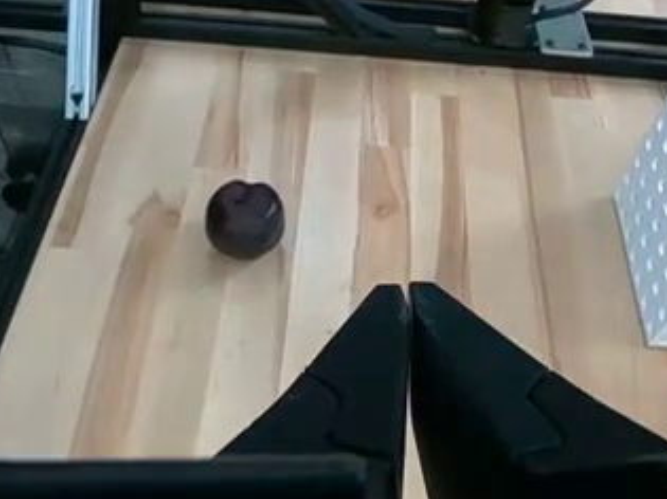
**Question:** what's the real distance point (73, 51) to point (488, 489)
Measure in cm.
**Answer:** 59.0

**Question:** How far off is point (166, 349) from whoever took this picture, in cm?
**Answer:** 47.1

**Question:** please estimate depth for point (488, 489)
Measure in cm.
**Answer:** 7.0

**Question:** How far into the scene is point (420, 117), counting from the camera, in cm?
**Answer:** 60.7

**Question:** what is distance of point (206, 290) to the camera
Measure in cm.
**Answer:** 49.8

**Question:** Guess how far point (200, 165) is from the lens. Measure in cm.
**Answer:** 56.3

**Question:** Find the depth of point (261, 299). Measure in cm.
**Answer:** 49.7

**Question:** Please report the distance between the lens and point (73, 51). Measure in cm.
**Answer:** 57.6

